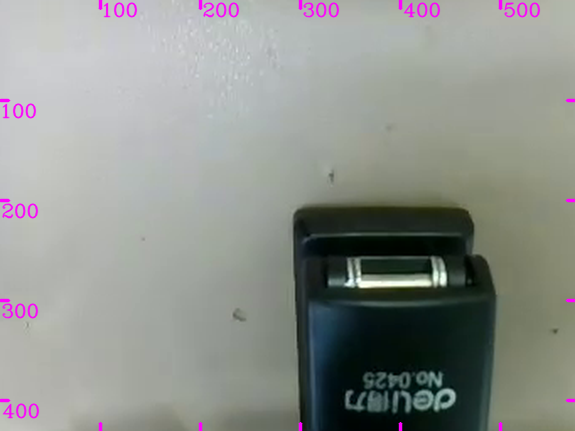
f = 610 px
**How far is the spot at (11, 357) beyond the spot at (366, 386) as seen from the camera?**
The gap is 3.0 centimetres.

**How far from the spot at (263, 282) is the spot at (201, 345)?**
Somewhere around 1.9 centimetres.

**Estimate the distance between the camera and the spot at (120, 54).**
10.2 centimetres from the camera.

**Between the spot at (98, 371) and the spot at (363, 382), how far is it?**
Around 6.0 centimetres.

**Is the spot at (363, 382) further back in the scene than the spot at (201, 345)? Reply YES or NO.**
NO

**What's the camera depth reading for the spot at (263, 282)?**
Maybe 11.5 centimetres.

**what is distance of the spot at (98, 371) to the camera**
I'd estimate 12.4 centimetres.

